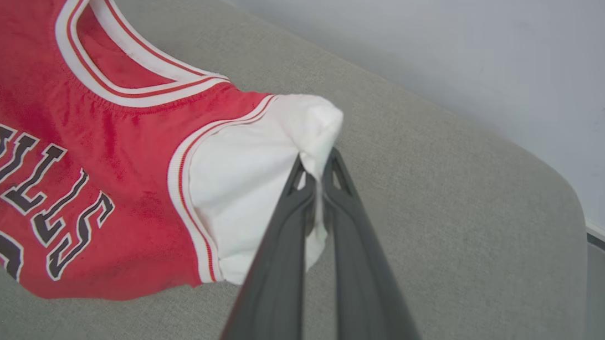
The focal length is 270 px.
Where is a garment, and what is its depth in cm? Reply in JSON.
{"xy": [128, 159], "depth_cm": 20.4}
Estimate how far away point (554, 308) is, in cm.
29.5
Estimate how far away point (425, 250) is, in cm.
29.3
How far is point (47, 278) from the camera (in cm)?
19.1
